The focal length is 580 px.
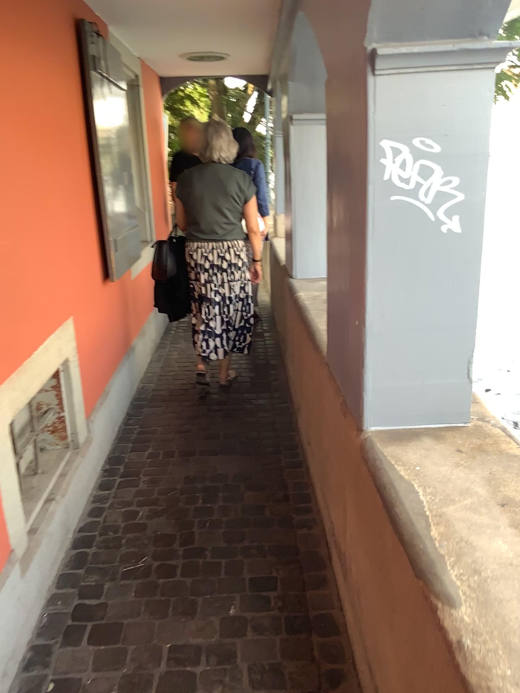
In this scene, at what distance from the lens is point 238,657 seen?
5.63 feet

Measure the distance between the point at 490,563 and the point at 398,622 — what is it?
25 centimetres

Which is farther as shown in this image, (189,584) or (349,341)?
(189,584)

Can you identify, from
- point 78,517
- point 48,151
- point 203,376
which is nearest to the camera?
point 48,151

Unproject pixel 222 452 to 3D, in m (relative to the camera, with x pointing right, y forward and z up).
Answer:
(-0.19, 2.95, -0.58)

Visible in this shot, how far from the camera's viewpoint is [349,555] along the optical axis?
173 cm

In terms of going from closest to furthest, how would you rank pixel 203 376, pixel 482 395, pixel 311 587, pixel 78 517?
pixel 482 395
pixel 311 587
pixel 78 517
pixel 203 376

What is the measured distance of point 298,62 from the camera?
3016mm

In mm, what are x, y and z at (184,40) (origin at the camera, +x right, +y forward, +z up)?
(-489, 3777, 1955)

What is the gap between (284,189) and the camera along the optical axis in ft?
11.5

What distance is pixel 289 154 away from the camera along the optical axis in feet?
11.2

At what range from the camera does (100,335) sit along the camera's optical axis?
298 centimetres

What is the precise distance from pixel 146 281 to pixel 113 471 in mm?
1883

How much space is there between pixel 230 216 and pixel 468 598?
8.98ft

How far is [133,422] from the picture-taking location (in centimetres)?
329

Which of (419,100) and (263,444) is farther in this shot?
(263,444)

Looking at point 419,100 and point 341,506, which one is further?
point 341,506

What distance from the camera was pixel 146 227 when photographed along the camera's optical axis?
4.76m

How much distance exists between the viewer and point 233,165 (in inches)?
136

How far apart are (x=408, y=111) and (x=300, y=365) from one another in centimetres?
166

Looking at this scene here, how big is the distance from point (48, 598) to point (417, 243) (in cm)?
166

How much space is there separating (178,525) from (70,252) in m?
1.24

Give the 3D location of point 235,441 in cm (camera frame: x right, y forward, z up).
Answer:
(-12, 306, -54)
